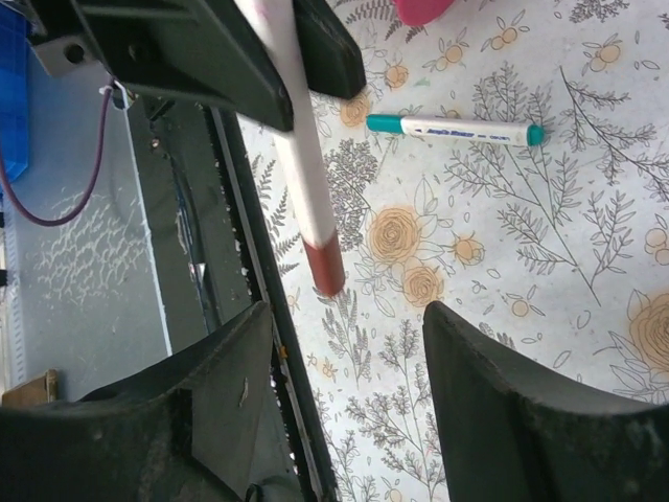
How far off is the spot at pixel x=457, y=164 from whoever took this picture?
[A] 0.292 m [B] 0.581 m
A
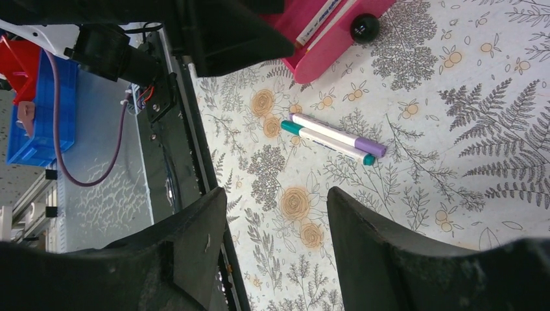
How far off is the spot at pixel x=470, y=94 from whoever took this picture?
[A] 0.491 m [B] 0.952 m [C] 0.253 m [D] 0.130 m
C
